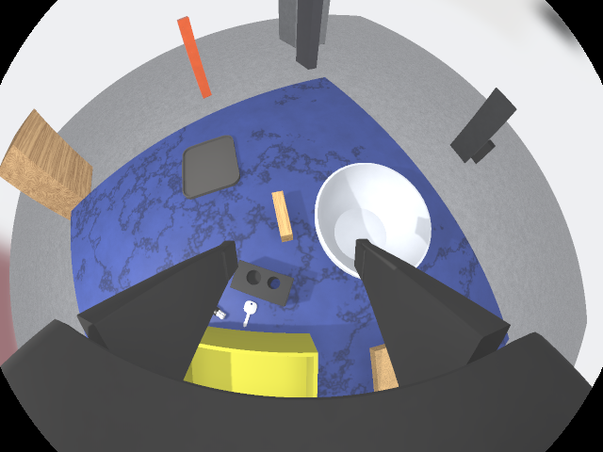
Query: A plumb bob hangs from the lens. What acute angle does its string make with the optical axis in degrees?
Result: 20
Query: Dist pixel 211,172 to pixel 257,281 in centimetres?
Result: 27.3
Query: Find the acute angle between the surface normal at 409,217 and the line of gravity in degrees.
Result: 67
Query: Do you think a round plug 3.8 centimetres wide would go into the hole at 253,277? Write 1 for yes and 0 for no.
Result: 0
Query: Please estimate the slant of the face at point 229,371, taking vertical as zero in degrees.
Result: 90
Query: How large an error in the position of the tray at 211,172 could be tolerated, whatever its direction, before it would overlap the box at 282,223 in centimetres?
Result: 9.4
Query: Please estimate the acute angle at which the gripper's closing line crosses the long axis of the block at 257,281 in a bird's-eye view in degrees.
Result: 18
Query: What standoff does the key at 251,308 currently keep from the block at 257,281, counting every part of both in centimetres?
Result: 1.3
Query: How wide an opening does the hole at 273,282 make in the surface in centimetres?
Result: 2.1
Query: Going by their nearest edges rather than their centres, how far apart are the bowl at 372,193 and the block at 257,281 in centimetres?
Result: 6.5
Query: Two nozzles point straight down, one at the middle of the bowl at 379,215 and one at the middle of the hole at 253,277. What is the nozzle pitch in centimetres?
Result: 21.5
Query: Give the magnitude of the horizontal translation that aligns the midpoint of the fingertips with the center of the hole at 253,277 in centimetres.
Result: 6.5
